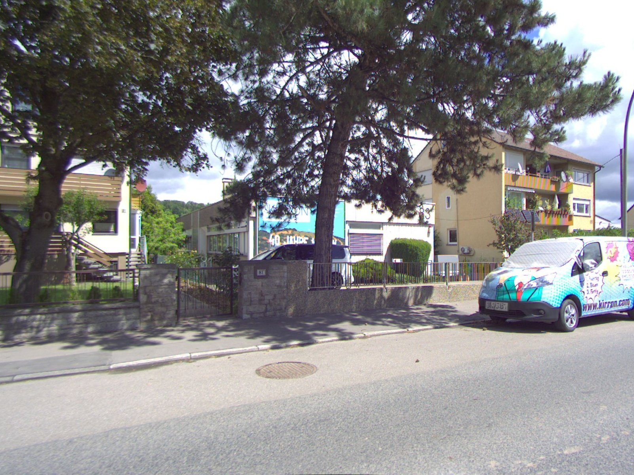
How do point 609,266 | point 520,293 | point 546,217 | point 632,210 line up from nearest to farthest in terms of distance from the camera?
point 520,293 → point 609,266 → point 546,217 → point 632,210

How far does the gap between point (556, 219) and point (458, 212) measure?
339 inches

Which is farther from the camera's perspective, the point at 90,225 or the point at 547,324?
the point at 90,225

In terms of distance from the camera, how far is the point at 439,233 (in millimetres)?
34201

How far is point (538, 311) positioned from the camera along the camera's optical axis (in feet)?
23.1

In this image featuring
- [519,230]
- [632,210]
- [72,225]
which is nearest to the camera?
[72,225]

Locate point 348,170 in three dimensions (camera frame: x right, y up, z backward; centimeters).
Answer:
(112, 226, -1354)

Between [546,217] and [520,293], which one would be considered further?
[546,217]

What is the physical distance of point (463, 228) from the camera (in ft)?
104

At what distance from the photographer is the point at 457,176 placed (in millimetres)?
10703

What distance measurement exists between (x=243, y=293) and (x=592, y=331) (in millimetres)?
6664

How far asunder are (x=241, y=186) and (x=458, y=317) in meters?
6.90

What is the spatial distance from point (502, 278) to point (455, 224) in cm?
2631

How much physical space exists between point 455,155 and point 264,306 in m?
6.68

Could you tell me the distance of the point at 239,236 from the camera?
827 inches

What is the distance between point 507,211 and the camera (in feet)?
88.1

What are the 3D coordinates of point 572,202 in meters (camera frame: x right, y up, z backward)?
(23.47, 3.11, -34.54)

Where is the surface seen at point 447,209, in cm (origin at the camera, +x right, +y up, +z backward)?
(1135, 230, -3337)

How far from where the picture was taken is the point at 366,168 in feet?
44.1

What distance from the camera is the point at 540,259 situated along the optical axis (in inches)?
306

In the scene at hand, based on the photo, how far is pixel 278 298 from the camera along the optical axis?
8.46 meters

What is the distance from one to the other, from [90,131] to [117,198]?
39.2 feet
